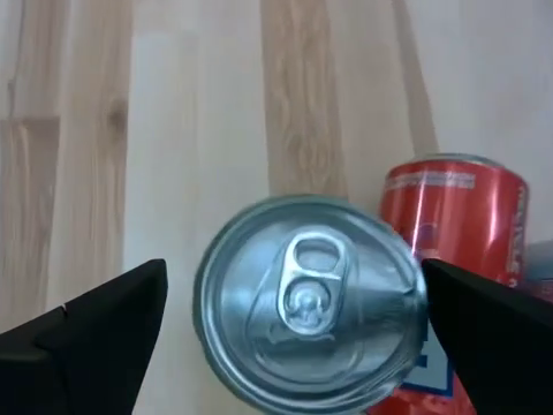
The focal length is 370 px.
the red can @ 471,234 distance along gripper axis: 4.0 centimetres
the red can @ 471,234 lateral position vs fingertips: right by 7.5 centimetres
